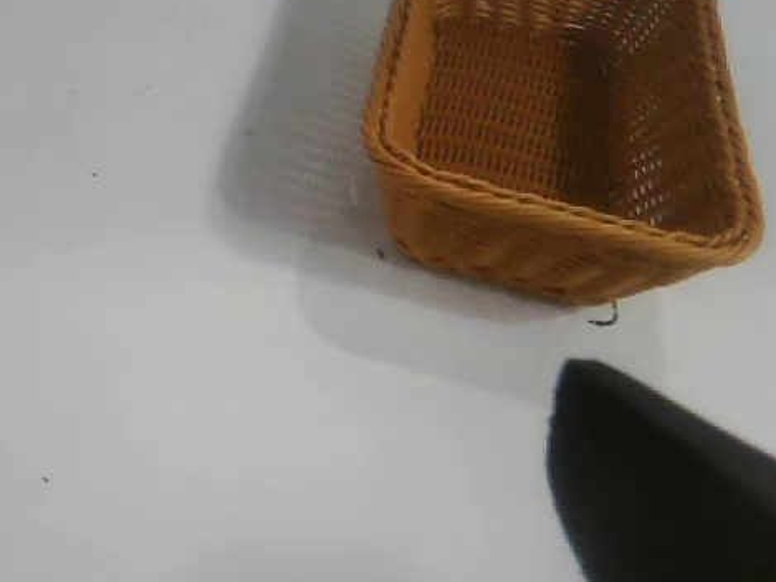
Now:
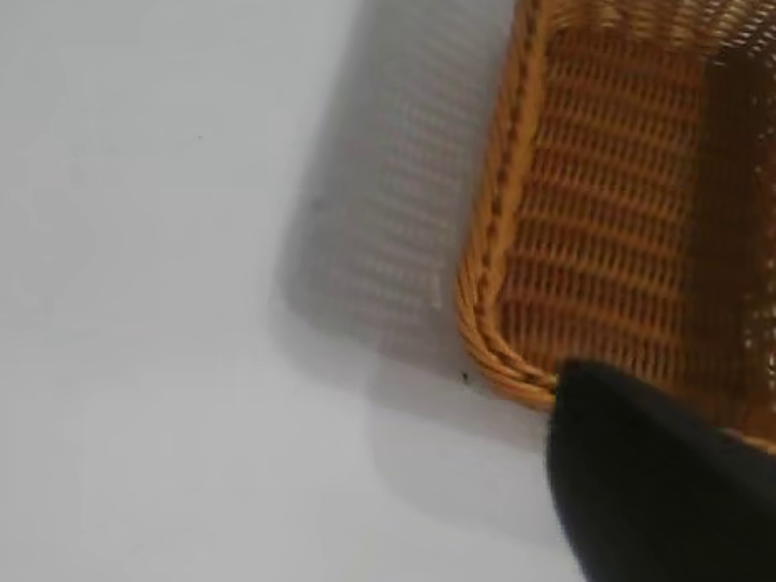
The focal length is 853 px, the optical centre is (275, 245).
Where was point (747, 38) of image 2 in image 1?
[592, 20]
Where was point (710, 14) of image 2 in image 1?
[561, 0]
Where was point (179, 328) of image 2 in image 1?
[128, 215]
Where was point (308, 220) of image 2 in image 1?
[241, 144]
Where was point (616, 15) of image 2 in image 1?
[487, 7]
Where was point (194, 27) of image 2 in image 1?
[141, 14]
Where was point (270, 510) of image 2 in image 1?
[211, 347]
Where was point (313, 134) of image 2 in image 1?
[243, 87]
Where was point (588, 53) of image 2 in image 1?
[467, 33]
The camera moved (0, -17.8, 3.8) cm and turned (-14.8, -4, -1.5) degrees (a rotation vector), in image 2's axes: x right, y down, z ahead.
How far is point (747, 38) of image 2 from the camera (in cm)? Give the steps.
Match in image 1: (592, 20)
Lens distortion: small
With the camera's turn undone = (592, 20) rotated by (14.8, 4, 1.5) degrees = (712, -240)
Parallax in y = -240 - 38 = -278 px
Pixels from centre = -240 - 245 = -485 px
Depth = (focal length * move down - pixels from centre * move ahead) / parallax = (853 * (-17.8) - (-485) * 3.8) / (-278) = (-15183.4 - (-1843)) / (-278) = -13340.4 / (-278) = 48.0 cm
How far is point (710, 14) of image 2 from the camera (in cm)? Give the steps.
Match in image 1: (561, 0)
Lens distortion: small
With the camera's turn undone = (561, 0) rotated by (14.8, 4, 1.5) degrees = (679, -266)
Parallax in y = -266 - 14 = -280 px
Pixels from centre = -266 - 245 = -511 px
Depth = (focal length * move down - pixels from centre * move ahead) / parallax = (853 * (-17.8) - (-511) * 3.8) / (-280) = (-15183.4 - (-1941.8)) / (-280) = -13241.6 / (-280) = 47.3 cm
